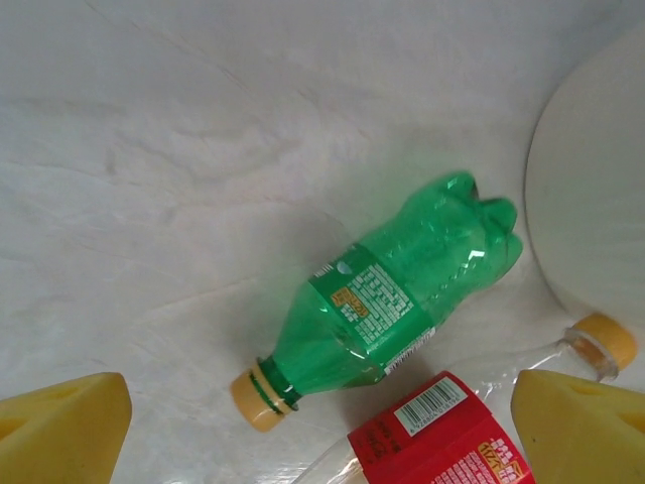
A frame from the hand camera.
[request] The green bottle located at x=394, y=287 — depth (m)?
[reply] I'd say 0.177 m.
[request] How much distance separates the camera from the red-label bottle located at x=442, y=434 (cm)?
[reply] About 18.0 cm from the camera.
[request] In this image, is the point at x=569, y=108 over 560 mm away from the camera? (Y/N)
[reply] N
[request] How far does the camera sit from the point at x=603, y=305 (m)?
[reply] Estimated at 0.212 m.
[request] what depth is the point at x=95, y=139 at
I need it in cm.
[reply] It's about 21.5 cm away.
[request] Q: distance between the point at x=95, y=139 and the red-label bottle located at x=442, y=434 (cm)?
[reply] About 23.3 cm.
